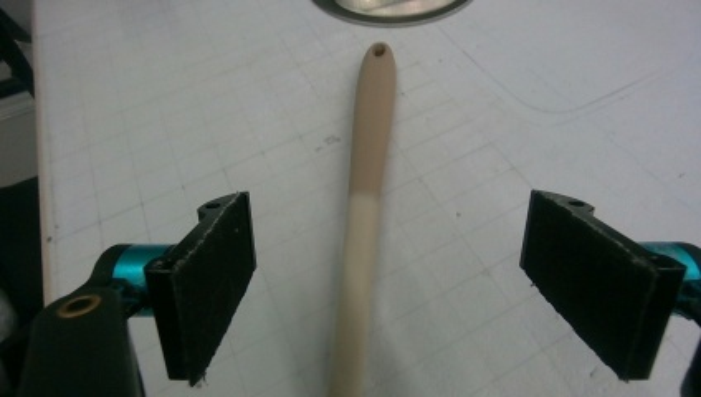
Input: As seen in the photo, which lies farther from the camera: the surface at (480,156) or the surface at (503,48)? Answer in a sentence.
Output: It would be the surface at (503,48).
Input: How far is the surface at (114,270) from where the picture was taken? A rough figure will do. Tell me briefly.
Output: Looks like 7 cm.
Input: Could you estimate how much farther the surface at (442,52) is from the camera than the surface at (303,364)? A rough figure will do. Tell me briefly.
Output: Close to 9 cm.
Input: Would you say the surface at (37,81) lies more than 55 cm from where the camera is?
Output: No
